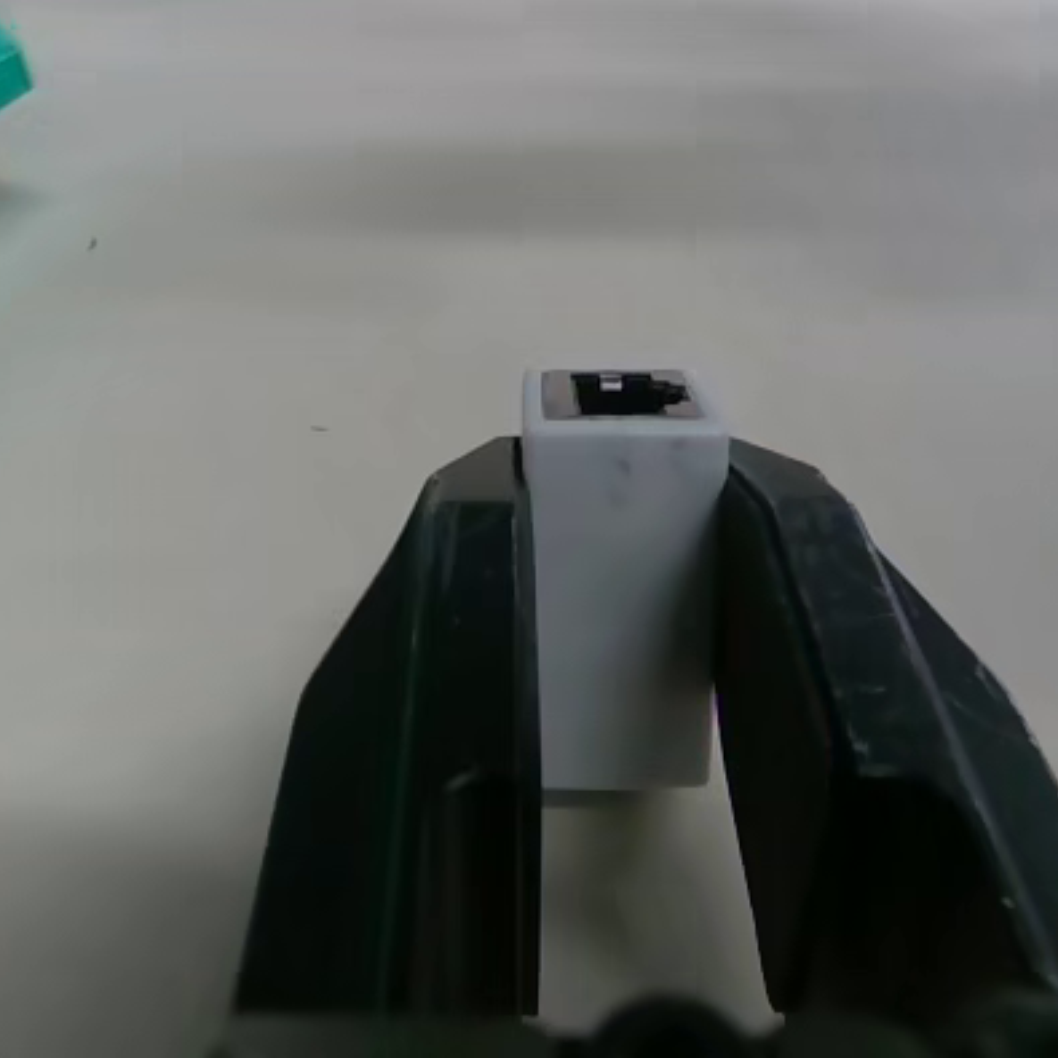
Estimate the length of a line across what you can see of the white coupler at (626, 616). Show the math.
True span: about 3.7 cm
Endpoints: (626, 370), (626, 791)
Span in the image = 791 - 370 = 421 px
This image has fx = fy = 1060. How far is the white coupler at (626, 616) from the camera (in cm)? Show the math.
Depth = focal length * true span / span in the image = 1060 * 3.7 / 421 = 9.3 cm
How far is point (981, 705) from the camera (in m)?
0.064
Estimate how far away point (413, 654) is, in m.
0.066
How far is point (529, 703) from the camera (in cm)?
6.3
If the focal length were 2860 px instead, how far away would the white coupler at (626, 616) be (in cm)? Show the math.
Depth = focal length * true span / span in the image = 2860 * 3.7 / 421 = 25.1 cm
